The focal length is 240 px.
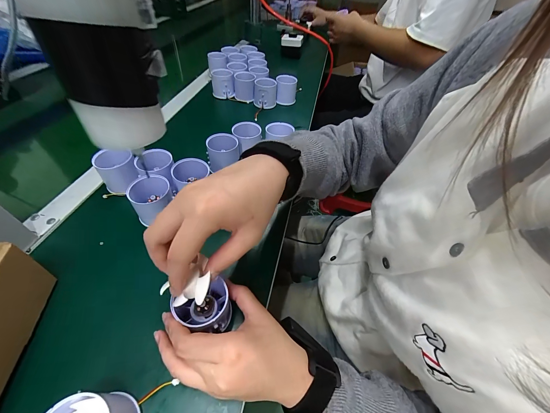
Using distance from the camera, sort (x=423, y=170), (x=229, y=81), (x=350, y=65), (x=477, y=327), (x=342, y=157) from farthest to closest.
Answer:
1. (x=350, y=65)
2. (x=229, y=81)
3. (x=342, y=157)
4. (x=423, y=170)
5. (x=477, y=327)

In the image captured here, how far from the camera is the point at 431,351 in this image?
198 mm

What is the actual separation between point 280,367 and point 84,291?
250 mm

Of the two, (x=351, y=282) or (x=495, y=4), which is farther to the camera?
(x=495, y=4)

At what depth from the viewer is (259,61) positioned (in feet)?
2.155

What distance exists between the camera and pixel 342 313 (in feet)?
1.283

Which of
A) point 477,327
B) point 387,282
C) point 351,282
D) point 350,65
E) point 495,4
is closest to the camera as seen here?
point 477,327

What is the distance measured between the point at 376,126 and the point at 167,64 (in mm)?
1319

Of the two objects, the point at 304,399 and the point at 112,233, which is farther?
the point at 112,233

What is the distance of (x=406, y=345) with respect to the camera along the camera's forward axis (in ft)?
0.737

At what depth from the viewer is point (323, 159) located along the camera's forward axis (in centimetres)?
28.9

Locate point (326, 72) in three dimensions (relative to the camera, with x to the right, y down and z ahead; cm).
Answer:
(22.2, -57.4, 101.4)

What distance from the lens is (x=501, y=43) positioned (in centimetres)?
18.2

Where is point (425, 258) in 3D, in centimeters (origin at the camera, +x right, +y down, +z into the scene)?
(14.1, 4.8, 22.1)

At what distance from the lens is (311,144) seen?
290 mm

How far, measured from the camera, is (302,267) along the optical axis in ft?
1.900

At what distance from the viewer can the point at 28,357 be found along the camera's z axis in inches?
9.00

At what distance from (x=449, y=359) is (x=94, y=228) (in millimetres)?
411

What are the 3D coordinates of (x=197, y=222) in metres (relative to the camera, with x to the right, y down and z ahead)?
(-0.054, 0.011, 0.164)

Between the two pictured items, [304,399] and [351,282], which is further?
[351,282]

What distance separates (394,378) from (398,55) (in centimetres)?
90.4

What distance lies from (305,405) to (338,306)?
219mm

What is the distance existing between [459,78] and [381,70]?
2.529 feet
